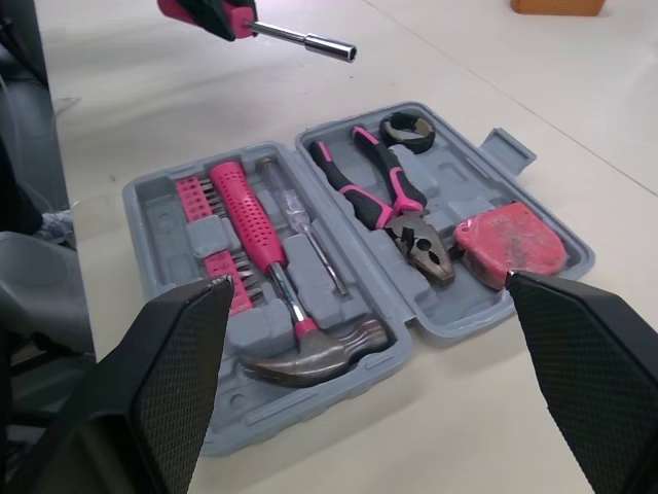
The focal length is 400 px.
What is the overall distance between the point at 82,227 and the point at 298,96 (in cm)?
22.8

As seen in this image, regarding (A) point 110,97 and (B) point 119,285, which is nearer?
(B) point 119,285

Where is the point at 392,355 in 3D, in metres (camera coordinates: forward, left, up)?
(0.202, -0.030, -0.053)

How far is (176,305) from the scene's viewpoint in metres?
0.08

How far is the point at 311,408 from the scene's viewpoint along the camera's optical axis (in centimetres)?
18.6

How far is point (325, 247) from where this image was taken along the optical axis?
0.26m

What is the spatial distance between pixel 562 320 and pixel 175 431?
0.07m

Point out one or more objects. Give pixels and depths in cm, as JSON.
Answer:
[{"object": "hammer", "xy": [269, 256], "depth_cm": 24.7}, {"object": "slim screwdriver", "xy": [304, 233], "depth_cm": 26.4}]

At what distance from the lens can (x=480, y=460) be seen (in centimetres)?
18.8

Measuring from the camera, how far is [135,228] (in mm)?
257

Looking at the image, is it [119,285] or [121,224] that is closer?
[119,285]

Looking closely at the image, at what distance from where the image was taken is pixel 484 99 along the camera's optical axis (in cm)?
40.0

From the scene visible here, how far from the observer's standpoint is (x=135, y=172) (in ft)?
1.06

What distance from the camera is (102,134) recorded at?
1.175 feet

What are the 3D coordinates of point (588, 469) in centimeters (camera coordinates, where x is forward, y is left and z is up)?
(7.2, -4.6, -4.0)

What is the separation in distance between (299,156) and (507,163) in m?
0.15

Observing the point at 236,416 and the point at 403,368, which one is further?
the point at 403,368

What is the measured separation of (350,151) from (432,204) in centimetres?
8.3
